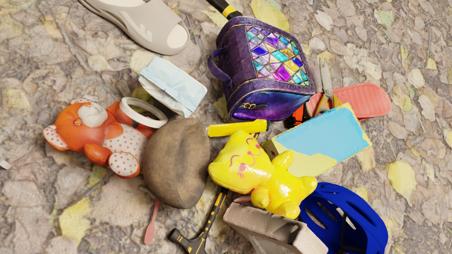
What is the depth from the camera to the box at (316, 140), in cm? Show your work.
Opposite edges: (269, 158), (353, 112)
Actual size across the line of sight: about 22.0 cm
Apparent size = sqrt((353 - 269)^2 + (158 - 112)^2) = 96 px
Focal length: about 320 px
Distance = focal length * actual size / apparent size = 320 * 22.0 / 96 = 73.3 cm
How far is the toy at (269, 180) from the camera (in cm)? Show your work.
Opposite edges: (226, 142), (312, 193)
Actual size across the line of sight: about 19.4 cm
Apparent size = sqrt((312 - 226)^2 + (193 - 142)^2) = 100 px
Distance = focal length * actual size / apparent size = 320 * 19.4 / 100 = 62.1 cm
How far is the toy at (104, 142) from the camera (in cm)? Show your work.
Opposite edges: (44, 128), (140, 170)
Actual size across the line of sight: about 18.6 cm
Apparent size = sqrt((140 - 44)^2 + (170 - 128)^2) = 105 px
Distance = focal length * actual size / apparent size = 320 * 18.6 / 105 = 56.7 cm
